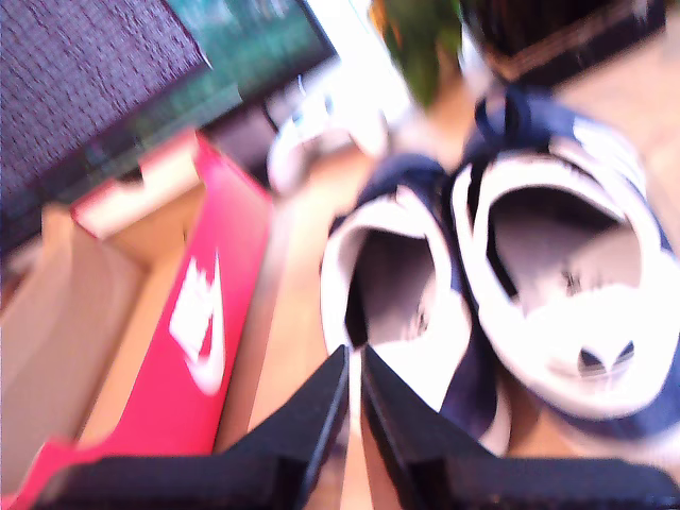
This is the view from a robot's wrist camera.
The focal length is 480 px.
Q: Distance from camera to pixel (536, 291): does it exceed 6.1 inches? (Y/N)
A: Y
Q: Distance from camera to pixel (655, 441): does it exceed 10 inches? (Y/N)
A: N
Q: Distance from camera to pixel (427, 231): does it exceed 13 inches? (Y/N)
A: N
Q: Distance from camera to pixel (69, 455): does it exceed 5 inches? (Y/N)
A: Y
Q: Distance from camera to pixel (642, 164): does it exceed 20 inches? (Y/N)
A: N
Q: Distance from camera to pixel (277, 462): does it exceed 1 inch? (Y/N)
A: Y
